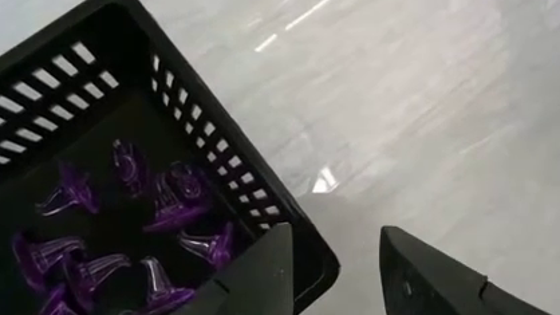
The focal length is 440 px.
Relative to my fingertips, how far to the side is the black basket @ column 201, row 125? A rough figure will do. Left 4 cm.
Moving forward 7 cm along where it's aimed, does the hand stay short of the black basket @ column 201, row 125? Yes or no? No.
